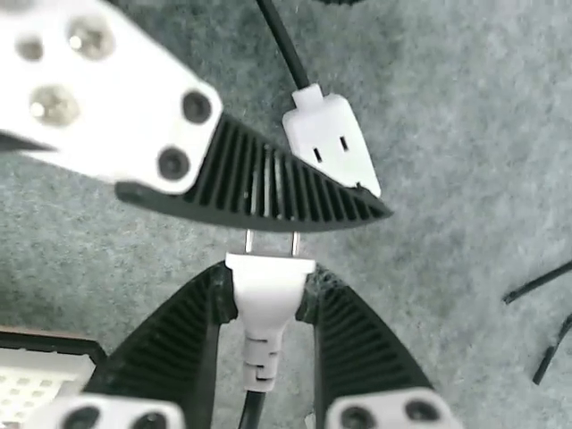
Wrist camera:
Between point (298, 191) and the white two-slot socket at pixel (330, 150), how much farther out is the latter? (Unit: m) Roughly 0.068 meters.
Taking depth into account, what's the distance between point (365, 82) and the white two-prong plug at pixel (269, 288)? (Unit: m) I'd say 0.113 meters.
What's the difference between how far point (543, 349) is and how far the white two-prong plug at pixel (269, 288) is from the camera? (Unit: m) My estimate is 0.135 meters.
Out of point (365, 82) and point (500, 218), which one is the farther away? Point (500, 218) is further.
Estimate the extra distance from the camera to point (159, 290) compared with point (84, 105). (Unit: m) Looks like 0.143 meters.
